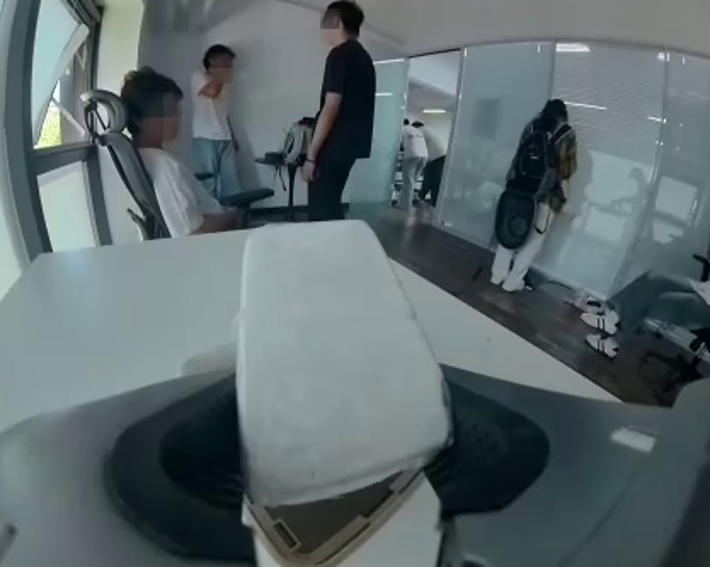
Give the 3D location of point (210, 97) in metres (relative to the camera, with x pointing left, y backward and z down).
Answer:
(1.329, -1.768, -1.683)

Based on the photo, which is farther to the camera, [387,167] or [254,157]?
[387,167]

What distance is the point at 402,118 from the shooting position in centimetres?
334.1

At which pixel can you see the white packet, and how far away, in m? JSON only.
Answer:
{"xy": [337, 358], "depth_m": 0.075}

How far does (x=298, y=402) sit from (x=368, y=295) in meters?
0.044

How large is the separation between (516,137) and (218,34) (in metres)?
3.296

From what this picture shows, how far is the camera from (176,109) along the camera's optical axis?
666 millimetres

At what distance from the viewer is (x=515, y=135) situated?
228.1 centimetres

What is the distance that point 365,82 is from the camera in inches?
44.97

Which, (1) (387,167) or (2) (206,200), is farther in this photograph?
(1) (387,167)

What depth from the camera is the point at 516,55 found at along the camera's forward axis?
1.899m

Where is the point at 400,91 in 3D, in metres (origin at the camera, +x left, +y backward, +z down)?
(-0.725, -3.109, -2.784)

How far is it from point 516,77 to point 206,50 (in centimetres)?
325.8

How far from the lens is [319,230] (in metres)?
0.105

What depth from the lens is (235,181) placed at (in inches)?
88.05

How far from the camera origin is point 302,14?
1903 mm

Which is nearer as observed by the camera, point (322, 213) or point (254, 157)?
point (322, 213)

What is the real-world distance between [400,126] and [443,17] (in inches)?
65.60
